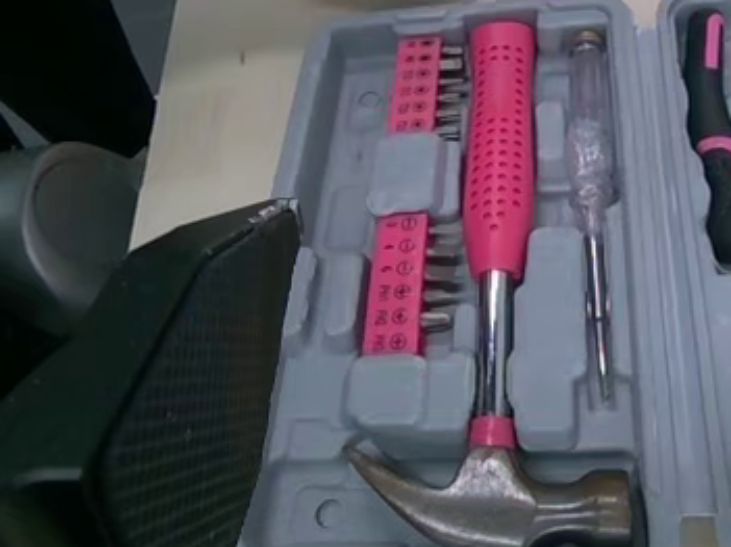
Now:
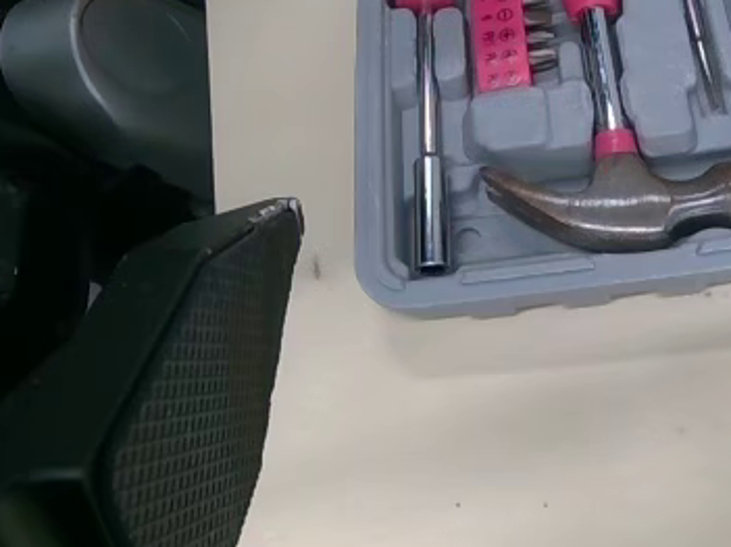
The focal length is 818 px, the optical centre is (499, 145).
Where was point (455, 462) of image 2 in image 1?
out of view
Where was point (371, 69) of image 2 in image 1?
hidden
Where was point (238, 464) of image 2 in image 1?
on the gripper
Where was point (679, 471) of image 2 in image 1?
out of view
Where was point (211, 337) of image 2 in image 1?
on the gripper
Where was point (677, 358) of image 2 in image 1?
out of view
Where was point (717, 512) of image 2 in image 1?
out of view
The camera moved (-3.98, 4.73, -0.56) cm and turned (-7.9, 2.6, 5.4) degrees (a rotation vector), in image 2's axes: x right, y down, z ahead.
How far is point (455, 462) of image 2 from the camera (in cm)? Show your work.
Match in image 1: out of view, so can't triangulate
Estimated depth ≈ 21.4 cm
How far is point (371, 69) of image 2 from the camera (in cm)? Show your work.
Match in image 1: hidden, so can't triangulate
Estimated depth ≈ 25.6 cm
